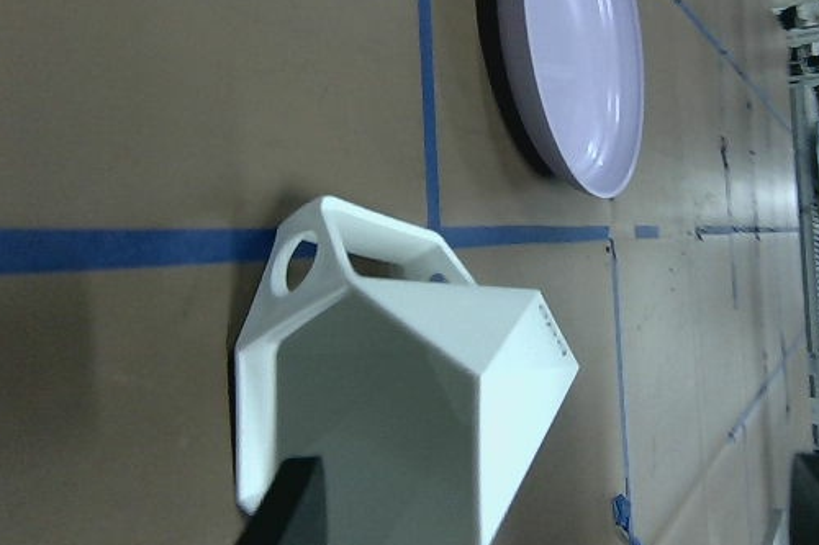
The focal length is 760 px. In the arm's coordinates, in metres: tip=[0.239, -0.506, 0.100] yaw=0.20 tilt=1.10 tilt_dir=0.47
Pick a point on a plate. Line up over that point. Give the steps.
Plate: pixel (569, 18)
Going straight down, the gripper lands at: (215, 428)
Gap right in the picture ≈ 0.264 m
Gap up in the picture ≈ 0.204 m
Picture right, in the arm's axes = (cos(yaw), sin(yaw)) = (cos(0.20), sin(0.20)) = (0.980, 0.199)
Picture up, in the arm's axes = (-sin(yaw), cos(yaw)) = (-0.199, 0.980)
Move = gap right * picture right + gap up * picture up = 0.264 * (0.980, 0.199) + 0.204 * (-0.199, 0.980) = (0.218, 0.252) m
Target = tip + move = (0.239, -0.506) + (0.218, 0.252) = (0.457, -0.254) m
Distance to move = sqrt(0.218^2 + 0.252^2) = 0.333 m
Already lined up (within 0.02 m)? 0.333 >= 0.02, so no
